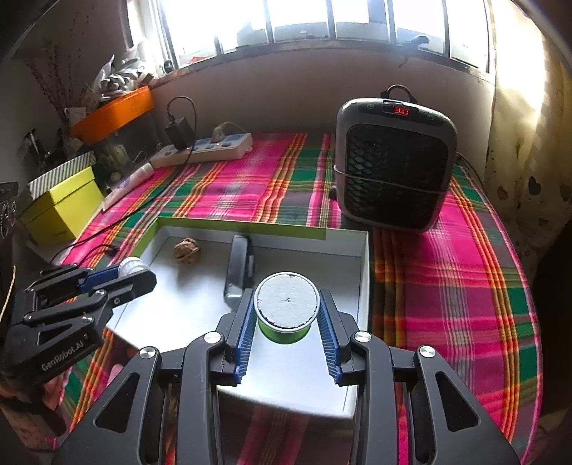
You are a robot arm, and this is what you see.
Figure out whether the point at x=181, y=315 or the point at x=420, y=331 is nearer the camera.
The point at x=420, y=331
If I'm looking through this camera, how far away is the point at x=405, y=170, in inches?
6.5 in
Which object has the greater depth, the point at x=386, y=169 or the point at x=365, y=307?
The point at x=386, y=169
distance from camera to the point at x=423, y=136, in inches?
5.4 in
